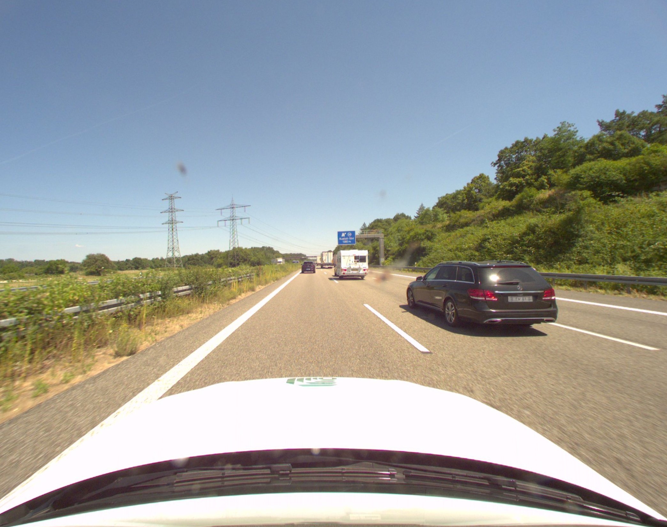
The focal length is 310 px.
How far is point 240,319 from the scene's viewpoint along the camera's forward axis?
8117mm

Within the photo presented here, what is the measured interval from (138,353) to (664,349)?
28.5ft

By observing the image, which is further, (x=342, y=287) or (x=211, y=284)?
(x=342, y=287)

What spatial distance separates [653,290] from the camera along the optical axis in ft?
48.9

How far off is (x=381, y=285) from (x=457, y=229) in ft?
121

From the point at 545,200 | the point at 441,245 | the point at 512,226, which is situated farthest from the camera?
the point at 441,245

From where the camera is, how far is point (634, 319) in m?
8.23

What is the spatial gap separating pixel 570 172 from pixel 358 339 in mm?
31956

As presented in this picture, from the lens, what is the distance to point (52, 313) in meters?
4.92

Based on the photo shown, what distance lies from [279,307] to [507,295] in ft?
22.2

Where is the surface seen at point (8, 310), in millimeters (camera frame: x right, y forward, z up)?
(-4916, 4275, -698)

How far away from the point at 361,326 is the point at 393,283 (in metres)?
13.8

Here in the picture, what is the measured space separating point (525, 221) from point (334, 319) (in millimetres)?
31806

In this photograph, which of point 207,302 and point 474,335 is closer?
point 474,335

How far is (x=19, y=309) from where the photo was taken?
4398mm

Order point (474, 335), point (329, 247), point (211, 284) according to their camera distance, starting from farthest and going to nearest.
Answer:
point (329, 247), point (211, 284), point (474, 335)

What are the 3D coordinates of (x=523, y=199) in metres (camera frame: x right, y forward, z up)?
(21.19, 36.98, 7.17)

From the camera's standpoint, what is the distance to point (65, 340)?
15.8 ft

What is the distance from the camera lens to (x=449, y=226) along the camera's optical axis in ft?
183

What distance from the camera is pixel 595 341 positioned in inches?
237

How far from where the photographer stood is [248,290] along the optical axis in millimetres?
15948

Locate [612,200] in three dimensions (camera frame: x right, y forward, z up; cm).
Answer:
(2127, 2579, 477)

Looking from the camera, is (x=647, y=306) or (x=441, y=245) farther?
(x=441, y=245)
